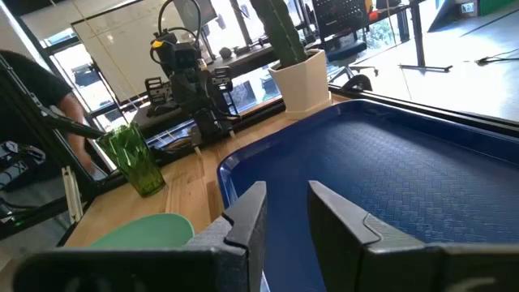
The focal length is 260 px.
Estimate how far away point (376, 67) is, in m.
3.521
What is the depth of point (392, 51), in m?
3.531
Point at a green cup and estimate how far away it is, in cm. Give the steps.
Pixel: (122, 143)
Endpoints: (115, 130), (149, 195)
Size in pixels = √((149 - 115)² + (195 - 130)²) = 73 px
Actual size ≈ 16.5 cm
Depth = focal length · actual size / size in pixels = 260 · 16.5 / 73 = 58.8 cm
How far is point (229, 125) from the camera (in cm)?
76.8
